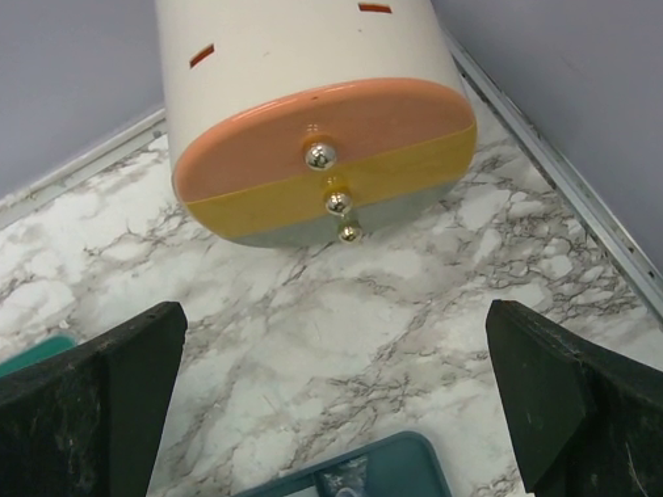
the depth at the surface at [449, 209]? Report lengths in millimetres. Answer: 531 millimeters
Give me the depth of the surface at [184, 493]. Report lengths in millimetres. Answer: 493 millimeters
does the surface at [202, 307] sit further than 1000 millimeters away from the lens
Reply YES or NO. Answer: NO
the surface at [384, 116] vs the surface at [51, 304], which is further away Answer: the surface at [51, 304]
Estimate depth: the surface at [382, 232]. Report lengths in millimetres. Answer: 535 millimeters
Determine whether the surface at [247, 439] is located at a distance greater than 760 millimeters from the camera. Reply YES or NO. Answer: NO
